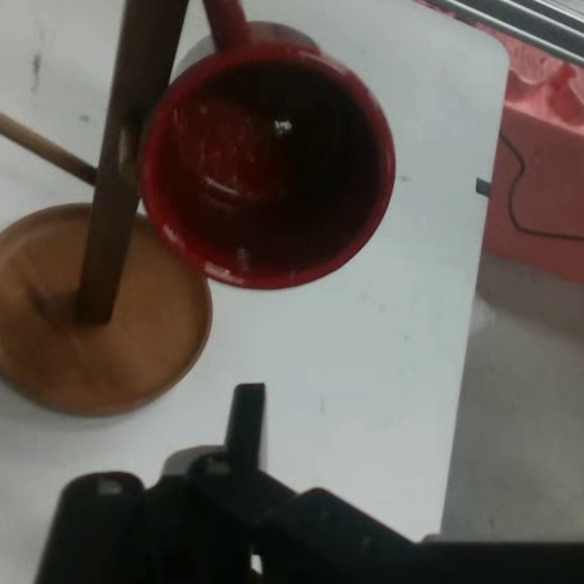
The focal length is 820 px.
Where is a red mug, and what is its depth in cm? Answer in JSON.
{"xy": [269, 148], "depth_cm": 40.2}
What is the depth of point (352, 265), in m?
0.623
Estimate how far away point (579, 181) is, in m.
1.298
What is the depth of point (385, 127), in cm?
31.1
